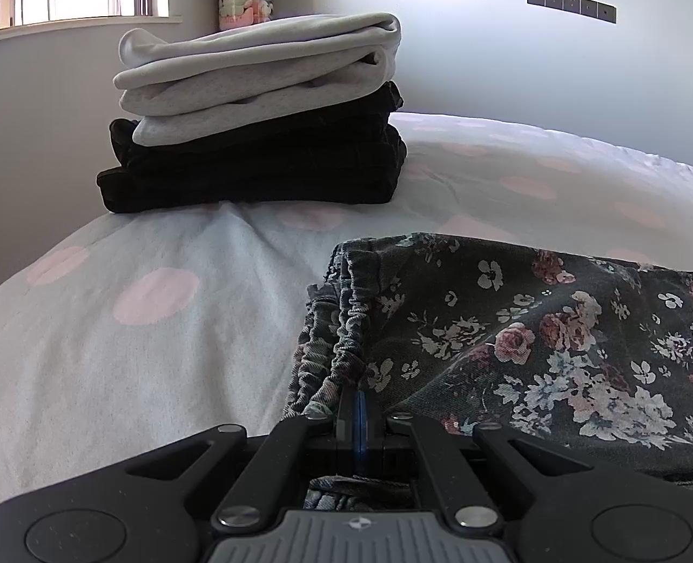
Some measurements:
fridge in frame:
no
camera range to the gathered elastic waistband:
6 inches
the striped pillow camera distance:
not in the image
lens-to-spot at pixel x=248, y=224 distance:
13 inches
